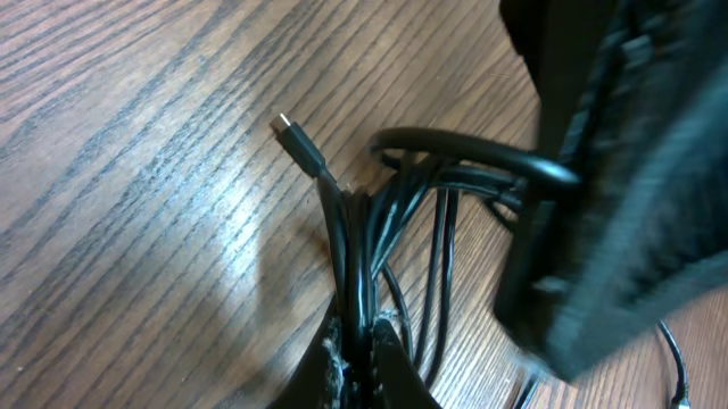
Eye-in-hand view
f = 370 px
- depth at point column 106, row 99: 5.7 in.
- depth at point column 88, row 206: 5.4 in.
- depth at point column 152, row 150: 5.9 in.
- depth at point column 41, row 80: 5.4 in.
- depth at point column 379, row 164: 7.6 in.
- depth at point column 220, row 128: 6.4 in.
